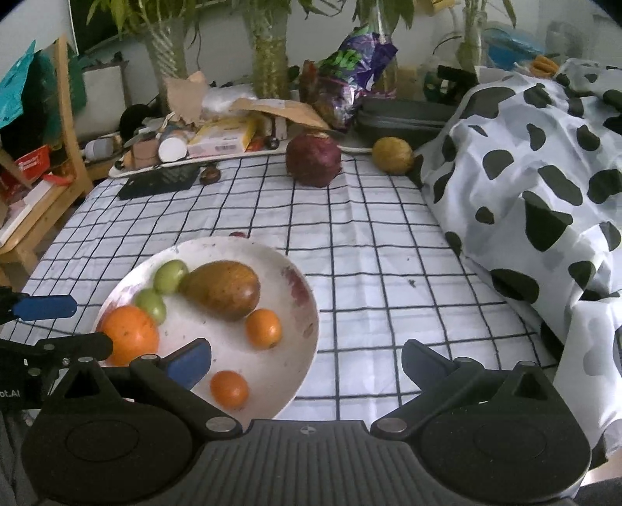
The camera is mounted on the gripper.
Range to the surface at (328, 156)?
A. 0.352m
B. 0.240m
A
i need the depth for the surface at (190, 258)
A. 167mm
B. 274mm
B
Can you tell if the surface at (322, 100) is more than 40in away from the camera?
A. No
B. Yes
A
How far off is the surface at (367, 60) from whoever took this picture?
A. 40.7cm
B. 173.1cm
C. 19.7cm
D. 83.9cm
A
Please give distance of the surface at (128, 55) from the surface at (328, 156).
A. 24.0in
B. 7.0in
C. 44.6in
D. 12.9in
C
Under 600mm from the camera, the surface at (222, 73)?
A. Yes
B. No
B
